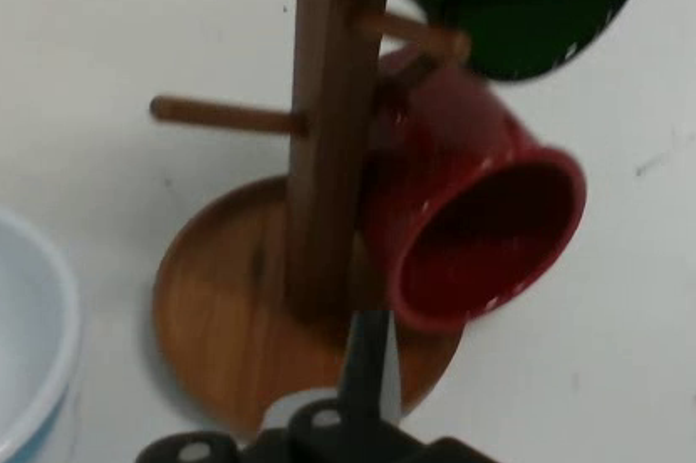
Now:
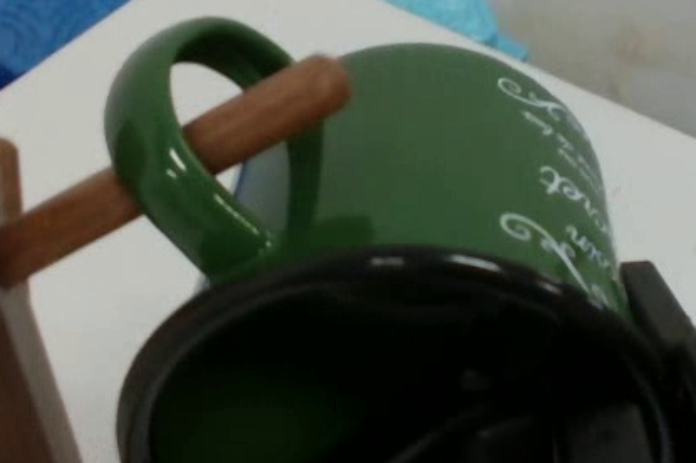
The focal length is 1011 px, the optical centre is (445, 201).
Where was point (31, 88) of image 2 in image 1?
out of view
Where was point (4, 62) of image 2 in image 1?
out of view
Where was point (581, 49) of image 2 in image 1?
out of view
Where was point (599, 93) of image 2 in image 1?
out of view
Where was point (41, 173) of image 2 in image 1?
out of view
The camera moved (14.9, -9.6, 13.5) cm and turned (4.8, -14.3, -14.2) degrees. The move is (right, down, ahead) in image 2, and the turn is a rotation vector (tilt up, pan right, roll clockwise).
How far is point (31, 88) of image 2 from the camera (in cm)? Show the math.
Match in image 1: out of view, so can't triangulate
Estimated depth: about 57.0 cm
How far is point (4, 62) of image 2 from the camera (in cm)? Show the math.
Match in image 1: out of view, so can't triangulate
Estimated depth: about 61.9 cm
